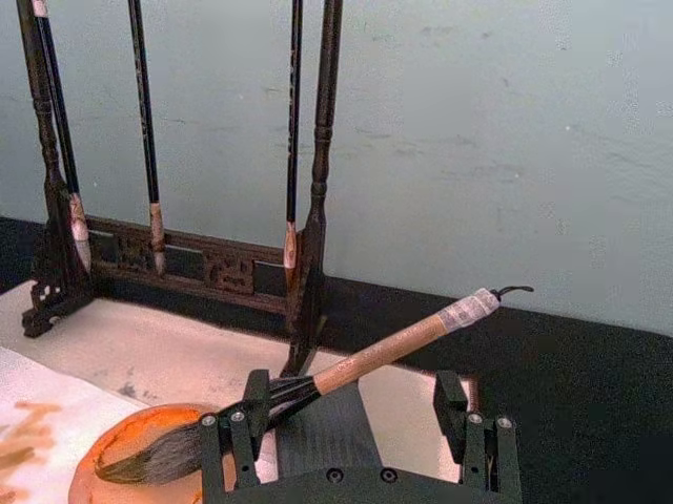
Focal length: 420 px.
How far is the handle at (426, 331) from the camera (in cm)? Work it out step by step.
Real size ≈ 11.5 cm
Edge pixels: (317, 388), (495, 297)
Size in pixels = √((495 − 317)² + (388 − 297)²) = 200 px
Distance = focal length × real size ÷ size in pixels = 420 × 11.5 ÷ 200 = 24.1 cm
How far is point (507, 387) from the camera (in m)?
0.361
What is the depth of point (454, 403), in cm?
14.7
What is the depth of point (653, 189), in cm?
40.8
